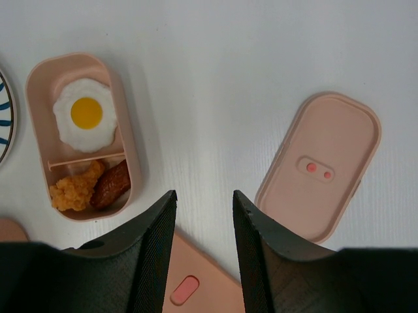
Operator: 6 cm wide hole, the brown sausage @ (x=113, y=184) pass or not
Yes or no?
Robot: Yes.
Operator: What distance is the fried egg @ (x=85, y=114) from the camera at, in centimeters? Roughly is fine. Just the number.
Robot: 32
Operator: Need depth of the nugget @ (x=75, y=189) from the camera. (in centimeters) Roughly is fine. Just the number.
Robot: 28
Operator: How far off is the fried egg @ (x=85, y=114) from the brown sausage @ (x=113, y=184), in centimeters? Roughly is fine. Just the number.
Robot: 10
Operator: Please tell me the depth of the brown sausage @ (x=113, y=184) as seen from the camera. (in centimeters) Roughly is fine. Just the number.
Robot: 31
